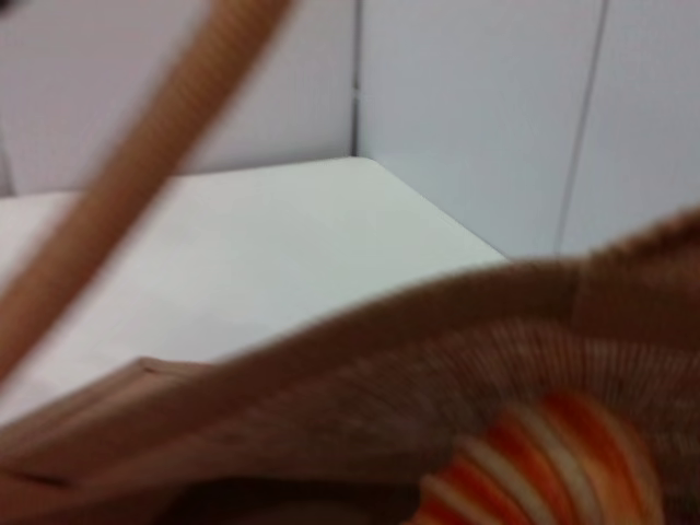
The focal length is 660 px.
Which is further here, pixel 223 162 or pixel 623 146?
pixel 223 162

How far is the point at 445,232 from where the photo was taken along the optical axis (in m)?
0.64

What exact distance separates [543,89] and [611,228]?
0.399ft

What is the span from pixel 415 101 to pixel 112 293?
36.3 centimetres

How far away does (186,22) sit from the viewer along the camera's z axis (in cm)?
71.3

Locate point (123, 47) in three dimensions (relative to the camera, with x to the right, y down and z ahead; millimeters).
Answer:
(-246, -227, 701)

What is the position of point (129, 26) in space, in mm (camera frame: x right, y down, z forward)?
(-236, -246, 693)

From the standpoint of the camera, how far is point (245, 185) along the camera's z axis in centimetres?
74.8

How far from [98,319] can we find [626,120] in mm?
395

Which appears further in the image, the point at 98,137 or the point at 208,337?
the point at 98,137

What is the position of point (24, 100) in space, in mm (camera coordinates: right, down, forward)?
(-344, -170, 692)

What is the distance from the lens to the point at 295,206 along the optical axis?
0.69 m

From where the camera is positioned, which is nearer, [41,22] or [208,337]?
[208,337]

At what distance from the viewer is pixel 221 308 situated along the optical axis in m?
0.50

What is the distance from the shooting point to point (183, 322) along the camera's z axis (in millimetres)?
486

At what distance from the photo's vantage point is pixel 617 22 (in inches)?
16.90

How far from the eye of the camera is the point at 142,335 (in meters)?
0.47

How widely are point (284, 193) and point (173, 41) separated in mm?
200

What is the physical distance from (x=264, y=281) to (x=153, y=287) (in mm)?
88

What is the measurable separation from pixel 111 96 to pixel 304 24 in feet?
0.74

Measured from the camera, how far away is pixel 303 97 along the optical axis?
79.4cm
